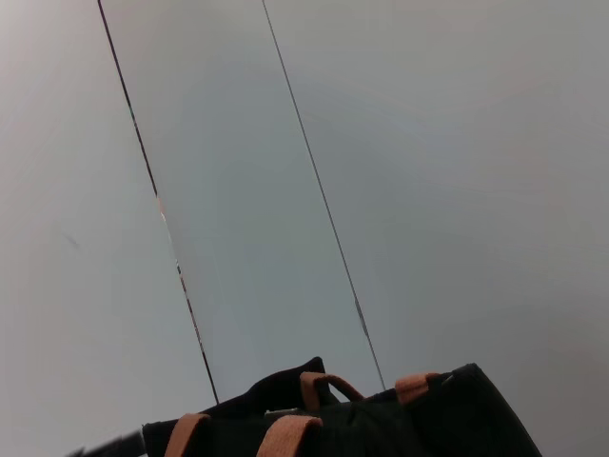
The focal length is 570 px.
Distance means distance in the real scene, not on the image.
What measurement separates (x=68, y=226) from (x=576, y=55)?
0.751m

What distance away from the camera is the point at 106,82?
100.3 centimetres

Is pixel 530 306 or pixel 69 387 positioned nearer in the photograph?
pixel 530 306

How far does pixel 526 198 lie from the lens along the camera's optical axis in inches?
22.88

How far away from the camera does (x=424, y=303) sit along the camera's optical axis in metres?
0.683

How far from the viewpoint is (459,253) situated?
64.2 cm

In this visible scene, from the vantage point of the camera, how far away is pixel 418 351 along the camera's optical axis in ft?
2.304

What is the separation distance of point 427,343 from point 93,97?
27.04 inches

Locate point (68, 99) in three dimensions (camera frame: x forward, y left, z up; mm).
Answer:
(958, 398, 215)

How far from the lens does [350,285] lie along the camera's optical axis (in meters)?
0.756

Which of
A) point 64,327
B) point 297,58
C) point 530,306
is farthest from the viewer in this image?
point 64,327

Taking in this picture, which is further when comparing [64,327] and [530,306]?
[64,327]

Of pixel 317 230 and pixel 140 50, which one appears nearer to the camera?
pixel 317 230

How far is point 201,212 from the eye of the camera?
943mm

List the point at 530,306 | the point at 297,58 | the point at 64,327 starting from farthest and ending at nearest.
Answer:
1. the point at 64,327
2. the point at 297,58
3. the point at 530,306

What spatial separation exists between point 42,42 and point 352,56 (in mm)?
564

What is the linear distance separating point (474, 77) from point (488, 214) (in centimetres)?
14.3

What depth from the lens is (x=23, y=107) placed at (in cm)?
91.2

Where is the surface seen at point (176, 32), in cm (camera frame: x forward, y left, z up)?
(90.7, 21.0, 30.8)

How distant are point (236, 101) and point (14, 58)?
1.241 ft

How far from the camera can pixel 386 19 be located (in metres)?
0.653

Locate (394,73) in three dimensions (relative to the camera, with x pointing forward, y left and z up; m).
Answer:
(0.658, -0.095, 0.178)

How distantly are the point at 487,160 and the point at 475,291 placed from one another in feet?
0.474
